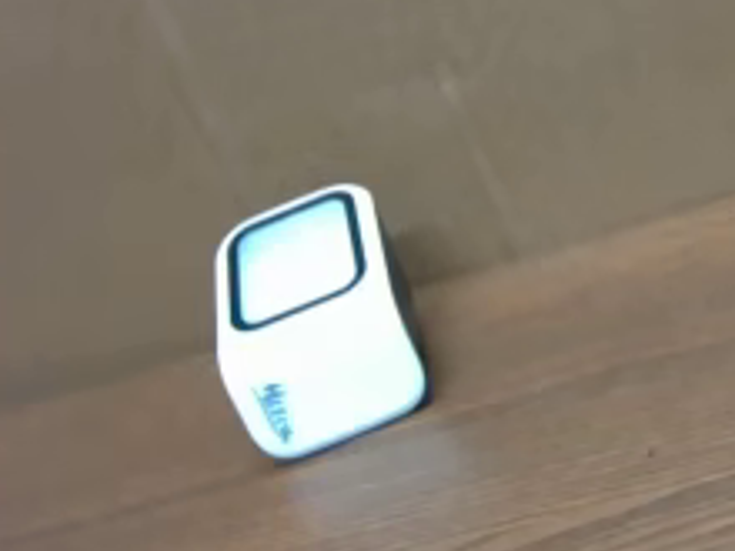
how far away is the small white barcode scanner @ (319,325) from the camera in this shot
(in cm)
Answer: Depth: 54.2 cm.
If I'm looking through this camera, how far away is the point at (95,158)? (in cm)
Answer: About 72.3 cm from the camera.
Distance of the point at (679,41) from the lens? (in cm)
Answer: Depth: 57.8 cm.
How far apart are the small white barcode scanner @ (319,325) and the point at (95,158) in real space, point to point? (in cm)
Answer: The distance is about 24.8 cm.
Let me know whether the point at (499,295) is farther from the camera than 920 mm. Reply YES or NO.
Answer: NO
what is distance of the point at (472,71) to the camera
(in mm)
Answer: Roughly 623 mm from the viewpoint.
